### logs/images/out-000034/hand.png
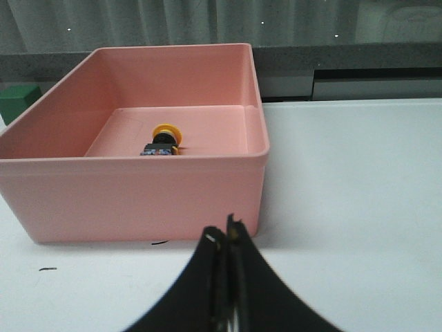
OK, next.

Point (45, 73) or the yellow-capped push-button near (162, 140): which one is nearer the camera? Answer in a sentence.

Of point (45, 73) and the yellow-capped push-button near (162, 140), the lower depth value goes to the yellow-capped push-button near (162, 140).

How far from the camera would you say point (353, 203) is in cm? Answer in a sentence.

From the look of it, point (353, 203) is 36.4 cm from the camera.

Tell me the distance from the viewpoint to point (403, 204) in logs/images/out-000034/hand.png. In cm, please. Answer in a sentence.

Along the camera's viewing axis, point (403, 204) in logs/images/out-000034/hand.png is 36.0 cm out.

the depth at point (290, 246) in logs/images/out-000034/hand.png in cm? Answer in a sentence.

The estimated depth of point (290, 246) in logs/images/out-000034/hand.png from the camera is 31.8 cm.

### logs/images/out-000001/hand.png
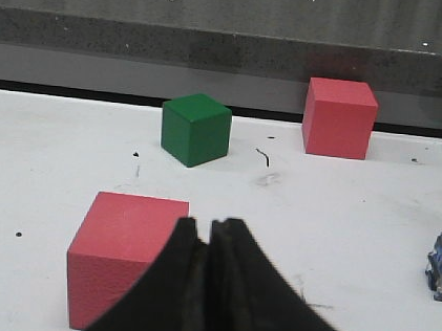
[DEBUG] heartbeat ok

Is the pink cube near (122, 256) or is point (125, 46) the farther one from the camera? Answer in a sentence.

Checking the pink cube near (122, 256) against point (125, 46), the farther from the camera turns out to be point (125, 46).

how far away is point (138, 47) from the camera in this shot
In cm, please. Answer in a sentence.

The camera sees point (138, 47) at a depth of 55.7 cm.

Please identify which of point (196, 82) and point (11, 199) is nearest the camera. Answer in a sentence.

Of point (196, 82) and point (11, 199), the shallower in depth is point (11, 199).

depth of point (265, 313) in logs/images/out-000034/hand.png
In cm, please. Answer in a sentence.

The z-distance from the camera to point (265, 313) in logs/images/out-000034/hand.png is 6.7 cm.

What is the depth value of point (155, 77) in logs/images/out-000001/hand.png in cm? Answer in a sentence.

Relative to the camera, point (155, 77) in logs/images/out-000001/hand.png sits at a depth of 57.6 cm.

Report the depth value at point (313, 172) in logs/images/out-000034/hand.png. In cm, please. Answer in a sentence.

In camera coordinates, point (313, 172) in logs/images/out-000034/hand.png has a depth of 41.3 cm.

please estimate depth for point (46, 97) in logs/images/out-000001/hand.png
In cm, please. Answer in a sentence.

The image puts point (46, 97) in logs/images/out-000001/hand.png at a depth of 58.2 cm.

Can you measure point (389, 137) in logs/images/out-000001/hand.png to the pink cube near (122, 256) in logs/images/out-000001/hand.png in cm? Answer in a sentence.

A string stretched from point (389, 137) in logs/images/out-000001/hand.png to the pink cube near (122, 256) in logs/images/out-000001/hand.png would measure 38.1 cm.

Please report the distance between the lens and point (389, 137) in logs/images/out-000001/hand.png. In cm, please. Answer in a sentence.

Point (389, 137) in logs/images/out-000001/hand.png has a depth from the camera of 56.9 cm.

